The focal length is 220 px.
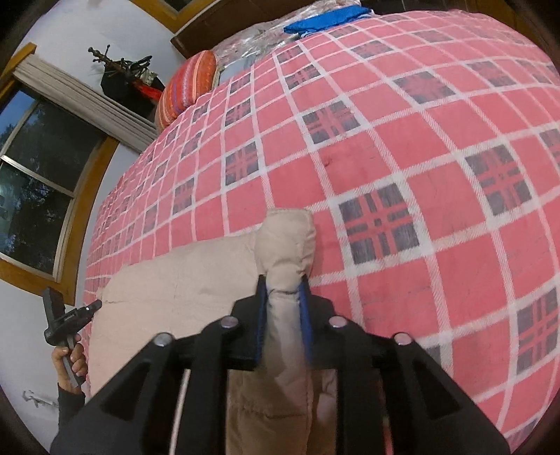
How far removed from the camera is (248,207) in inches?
6.78

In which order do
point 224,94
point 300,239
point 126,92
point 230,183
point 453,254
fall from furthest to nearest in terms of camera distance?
point 126,92
point 224,94
point 230,183
point 300,239
point 453,254

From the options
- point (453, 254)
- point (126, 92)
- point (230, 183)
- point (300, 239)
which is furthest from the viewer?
point (126, 92)

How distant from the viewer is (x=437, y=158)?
0.103 m

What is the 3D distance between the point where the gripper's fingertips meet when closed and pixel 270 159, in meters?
0.111

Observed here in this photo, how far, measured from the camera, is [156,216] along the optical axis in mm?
266

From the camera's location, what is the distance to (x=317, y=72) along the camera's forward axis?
19.3 centimetres

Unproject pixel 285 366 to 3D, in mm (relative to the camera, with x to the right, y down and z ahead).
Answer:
(2, 69, 93)

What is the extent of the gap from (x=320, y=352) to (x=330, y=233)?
7.7 cm

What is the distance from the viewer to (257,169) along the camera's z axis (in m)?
0.184

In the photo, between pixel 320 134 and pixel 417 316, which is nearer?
pixel 417 316

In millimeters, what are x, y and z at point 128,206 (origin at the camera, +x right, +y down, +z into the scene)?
(-333, -53, 376)

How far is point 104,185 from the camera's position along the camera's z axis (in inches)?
50.98

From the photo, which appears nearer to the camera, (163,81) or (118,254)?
(118,254)

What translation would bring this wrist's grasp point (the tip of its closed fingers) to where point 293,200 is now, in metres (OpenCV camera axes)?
(0.007, -0.058, 0.023)

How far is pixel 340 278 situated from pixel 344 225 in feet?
0.105

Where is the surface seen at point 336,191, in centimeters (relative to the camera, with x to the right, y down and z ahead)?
(3.6, -2.6, 13.6)

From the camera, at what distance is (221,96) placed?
305 millimetres

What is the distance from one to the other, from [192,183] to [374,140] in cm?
20.2

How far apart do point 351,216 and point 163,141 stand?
432 mm

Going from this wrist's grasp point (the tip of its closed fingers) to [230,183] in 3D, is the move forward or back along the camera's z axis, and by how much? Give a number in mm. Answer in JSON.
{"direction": "forward", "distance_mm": 68}

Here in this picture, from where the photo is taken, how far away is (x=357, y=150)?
0.138 meters

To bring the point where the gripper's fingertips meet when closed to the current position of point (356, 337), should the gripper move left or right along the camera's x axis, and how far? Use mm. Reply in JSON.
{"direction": "right", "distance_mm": 26}

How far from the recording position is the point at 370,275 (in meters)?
0.109

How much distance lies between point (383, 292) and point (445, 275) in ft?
0.118

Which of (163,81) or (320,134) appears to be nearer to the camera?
(320,134)

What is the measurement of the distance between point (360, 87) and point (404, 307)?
7.13 inches
